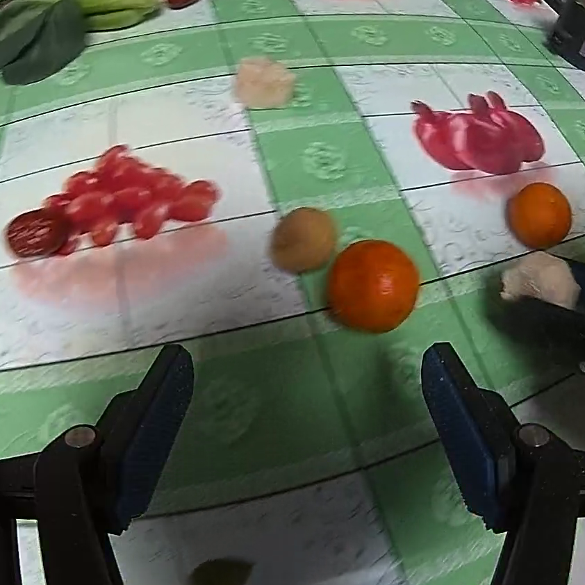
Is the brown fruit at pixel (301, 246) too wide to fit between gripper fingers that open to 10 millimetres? yes
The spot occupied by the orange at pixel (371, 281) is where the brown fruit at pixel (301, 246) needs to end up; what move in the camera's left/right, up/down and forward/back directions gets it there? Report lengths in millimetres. 22 millimetres right, 11 millimetres down, 21 millimetres back
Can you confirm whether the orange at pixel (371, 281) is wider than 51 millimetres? no
